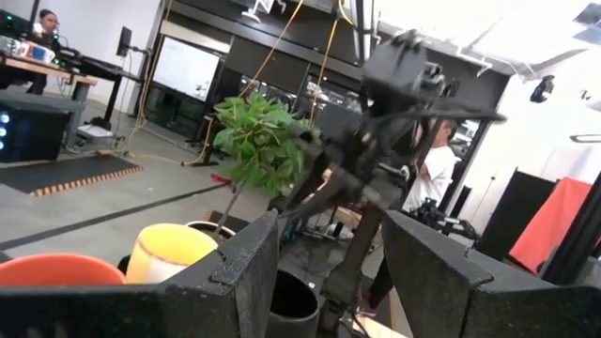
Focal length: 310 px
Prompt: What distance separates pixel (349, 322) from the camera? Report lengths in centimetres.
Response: 71.8 cm.

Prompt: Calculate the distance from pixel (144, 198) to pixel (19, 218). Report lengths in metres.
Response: About 1.083 m.

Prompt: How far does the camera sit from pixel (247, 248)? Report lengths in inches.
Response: 3.0 in or so.

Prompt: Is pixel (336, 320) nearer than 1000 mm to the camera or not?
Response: Yep.

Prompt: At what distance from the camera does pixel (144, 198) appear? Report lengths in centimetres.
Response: Pixel (144, 198) sits about 313.9 cm away.

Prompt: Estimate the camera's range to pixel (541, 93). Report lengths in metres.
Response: Estimated at 4.324 m.

